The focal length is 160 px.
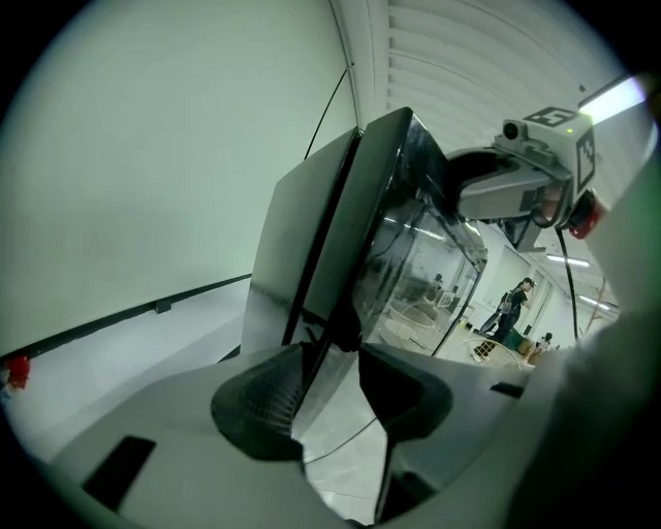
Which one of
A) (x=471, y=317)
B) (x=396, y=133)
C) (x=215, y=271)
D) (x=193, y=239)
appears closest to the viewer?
(x=396, y=133)

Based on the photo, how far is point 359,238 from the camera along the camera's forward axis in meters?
0.082

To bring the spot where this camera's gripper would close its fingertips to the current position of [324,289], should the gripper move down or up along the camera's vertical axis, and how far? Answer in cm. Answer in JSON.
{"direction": "up", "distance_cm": 3.9}

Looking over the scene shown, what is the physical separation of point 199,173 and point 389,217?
747mm

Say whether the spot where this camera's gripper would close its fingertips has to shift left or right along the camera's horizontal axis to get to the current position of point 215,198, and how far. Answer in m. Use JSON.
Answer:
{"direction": "left", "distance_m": 0.519}

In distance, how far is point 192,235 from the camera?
1.780 ft

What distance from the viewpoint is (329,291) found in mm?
95

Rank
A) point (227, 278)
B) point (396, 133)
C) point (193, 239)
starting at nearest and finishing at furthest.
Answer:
point (396, 133)
point (193, 239)
point (227, 278)

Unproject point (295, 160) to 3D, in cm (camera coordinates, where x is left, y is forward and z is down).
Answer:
(24.0, 100.4, -77.7)

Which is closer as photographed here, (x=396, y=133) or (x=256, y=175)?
(x=396, y=133)

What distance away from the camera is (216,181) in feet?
1.800

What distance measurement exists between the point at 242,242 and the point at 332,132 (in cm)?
138.8

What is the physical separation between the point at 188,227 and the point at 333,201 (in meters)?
0.722

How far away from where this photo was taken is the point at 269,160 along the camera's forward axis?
778 mm

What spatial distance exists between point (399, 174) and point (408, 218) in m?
0.029

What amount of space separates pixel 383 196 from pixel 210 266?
2.932ft

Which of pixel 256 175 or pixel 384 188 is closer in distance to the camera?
pixel 384 188

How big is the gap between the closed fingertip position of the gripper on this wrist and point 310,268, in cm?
5.7

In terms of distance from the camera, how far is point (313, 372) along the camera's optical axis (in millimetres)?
94

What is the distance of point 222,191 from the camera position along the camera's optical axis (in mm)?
603

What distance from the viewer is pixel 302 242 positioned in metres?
0.129

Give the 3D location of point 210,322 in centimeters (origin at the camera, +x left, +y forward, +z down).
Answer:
(58.4, 63.8, 27.8)

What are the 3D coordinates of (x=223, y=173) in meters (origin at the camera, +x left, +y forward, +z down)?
(0.470, 0.560, -0.420)

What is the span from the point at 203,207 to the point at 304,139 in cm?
87.5

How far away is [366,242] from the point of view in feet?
0.264

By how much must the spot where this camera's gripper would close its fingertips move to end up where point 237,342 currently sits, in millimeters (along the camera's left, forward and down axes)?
(568, 711, 412)

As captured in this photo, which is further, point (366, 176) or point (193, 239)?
point (193, 239)
